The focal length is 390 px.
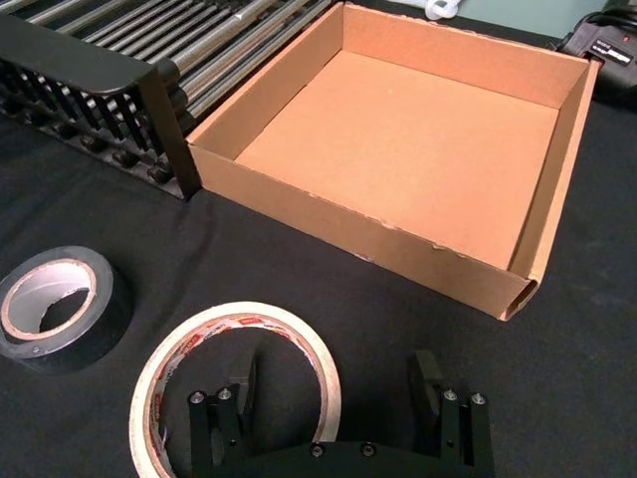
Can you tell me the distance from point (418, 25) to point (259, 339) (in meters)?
0.267

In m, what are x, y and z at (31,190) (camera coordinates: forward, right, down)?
(0.263, -0.196, -0.037)

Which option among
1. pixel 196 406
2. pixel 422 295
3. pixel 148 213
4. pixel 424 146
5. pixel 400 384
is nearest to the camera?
pixel 196 406

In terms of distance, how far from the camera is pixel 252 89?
0.258 m

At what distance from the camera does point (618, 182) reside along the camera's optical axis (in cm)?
24.9

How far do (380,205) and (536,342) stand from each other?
113mm

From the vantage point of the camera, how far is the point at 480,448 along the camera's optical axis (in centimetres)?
13.8

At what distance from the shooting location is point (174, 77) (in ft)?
0.674

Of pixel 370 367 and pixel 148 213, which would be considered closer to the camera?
pixel 370 367

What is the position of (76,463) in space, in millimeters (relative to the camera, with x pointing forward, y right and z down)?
(165, -104, 93)

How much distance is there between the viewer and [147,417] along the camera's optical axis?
166 millimetres

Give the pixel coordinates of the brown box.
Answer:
(358, 238)

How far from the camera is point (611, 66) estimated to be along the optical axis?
0.912ft

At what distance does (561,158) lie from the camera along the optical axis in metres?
0.214

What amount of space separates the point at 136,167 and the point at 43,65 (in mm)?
82

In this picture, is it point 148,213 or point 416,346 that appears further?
point 148,213

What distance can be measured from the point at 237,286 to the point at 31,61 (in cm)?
15.1

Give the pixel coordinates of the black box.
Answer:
(93, 67)

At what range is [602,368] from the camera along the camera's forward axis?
0.181 meters

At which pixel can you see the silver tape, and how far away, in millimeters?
(105, 295), 185 millimeters
